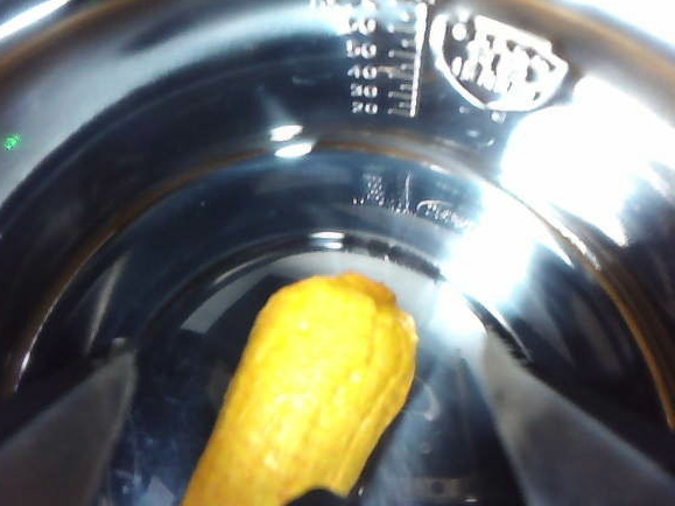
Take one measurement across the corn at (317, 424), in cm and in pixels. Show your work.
True span ≈ 3.6 cm
Opposite edges: (228, 388), (375, 448)
Span in the image = sqrt((375 - 228)^2 + (448 - 388)^2) = 159 px
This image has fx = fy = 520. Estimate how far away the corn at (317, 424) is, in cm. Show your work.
Distance from the camera = focal length * true span / span in the image = 520 * 3.6 / 159 = 11.8 cm
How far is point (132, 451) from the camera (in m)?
0.148
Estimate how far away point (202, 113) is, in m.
0.130
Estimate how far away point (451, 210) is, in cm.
14.6
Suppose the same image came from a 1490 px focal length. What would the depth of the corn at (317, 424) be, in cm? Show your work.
Distance from the camera = focal length * true span / span in the image = 1490 * 3.6 / 159 = 33.7 cm
